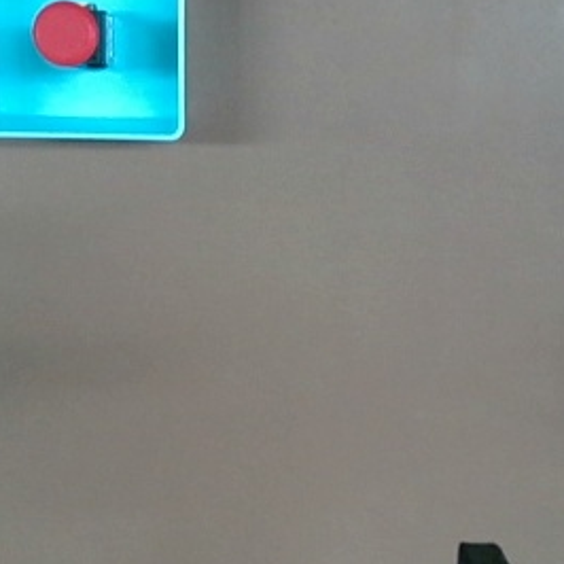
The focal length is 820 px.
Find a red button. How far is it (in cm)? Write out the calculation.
Pixel: (64, 24)
Edges: (32, 32), (100, 32)
Size in the image = 100 - 32 = 68 px
Physical size: about 4.0 cm
Distance from the camera = focal length * physical size / size in the image = 820 * 4.0 / 68 = 48.2 cm
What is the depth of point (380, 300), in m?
0.60
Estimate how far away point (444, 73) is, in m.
0.57
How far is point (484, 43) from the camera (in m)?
0.56
